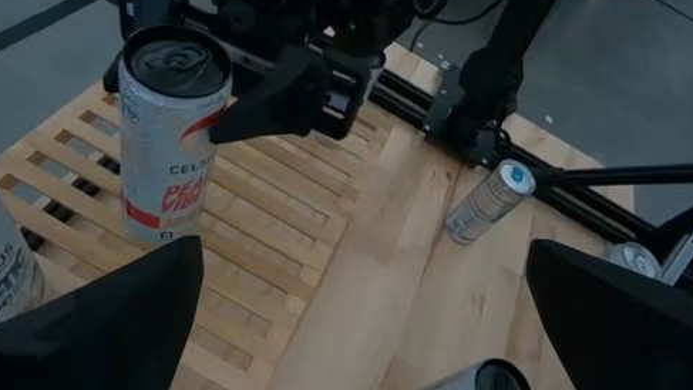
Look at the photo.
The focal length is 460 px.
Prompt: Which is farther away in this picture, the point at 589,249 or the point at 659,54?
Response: The point at 659,54

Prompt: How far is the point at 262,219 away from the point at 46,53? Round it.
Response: 168 centimeters

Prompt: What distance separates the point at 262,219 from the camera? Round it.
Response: 38 centimeters

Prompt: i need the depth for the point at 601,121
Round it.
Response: 267 centimeters

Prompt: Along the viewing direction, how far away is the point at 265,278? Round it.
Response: 35 centimeters

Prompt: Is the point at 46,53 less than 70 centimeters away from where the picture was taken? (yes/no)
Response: No

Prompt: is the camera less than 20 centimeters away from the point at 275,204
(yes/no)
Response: No

